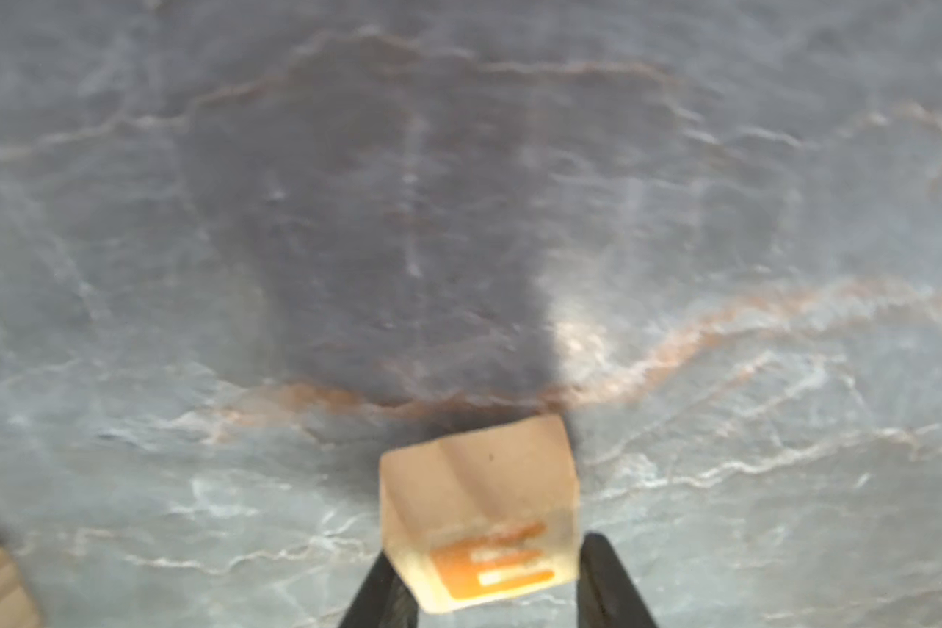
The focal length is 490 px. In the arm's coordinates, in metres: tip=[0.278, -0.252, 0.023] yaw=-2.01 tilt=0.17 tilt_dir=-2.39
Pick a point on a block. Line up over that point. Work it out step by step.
Block: pixel (479, 495)
Spot straight below the gripper: (481, 564)
Gap right in the picture ≈ -0.001 m
Gap up in the picture ≈ 0.023 m
Picture right, in the arm's axes = (cos(yaw), sin(yaw)) = (cos(-2.01), sin(-2.01)) = (-0.425, -0.905)
Picture up, in the arm's axes = (-sin(yaw), cos(yaw)) = (0.905, -0.425)
Move = gap right * picture right + gap up * picture up = -0.001 * (-0.425, -0.905) + 0.023 * (0.905, -0.425) = (0.021, -0.009) m
Goal = tip + move = (0.278, -0.252) + (0.021, -0.009) = (0.299, -0.261) m
Distance to move = sqrt(0.021^2 + (-0.009)^2) = 0.023 m
Lined up already (within 0.02 m)? 0.023 >= 0.02, so no
